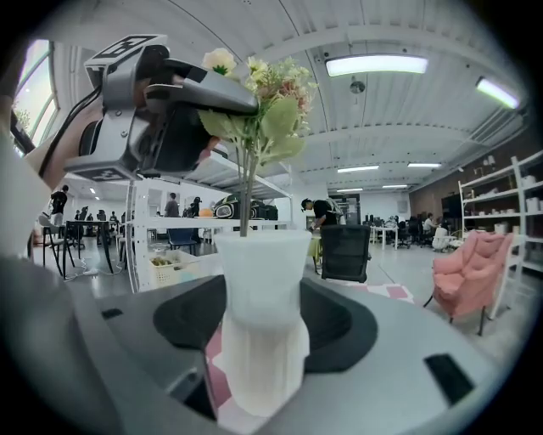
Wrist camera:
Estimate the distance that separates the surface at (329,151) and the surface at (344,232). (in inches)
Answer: My estimate is 113.2 in.
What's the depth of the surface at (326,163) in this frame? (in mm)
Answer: It's about 3732 mm away.
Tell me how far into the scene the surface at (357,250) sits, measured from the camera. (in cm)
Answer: 108.0 cm, roughly.
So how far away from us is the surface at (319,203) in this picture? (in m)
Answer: Roughly 2.347 m from the viewpoint.
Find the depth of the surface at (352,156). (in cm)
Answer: 312.6 cm from the camera.
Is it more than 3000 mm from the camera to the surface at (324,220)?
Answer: No
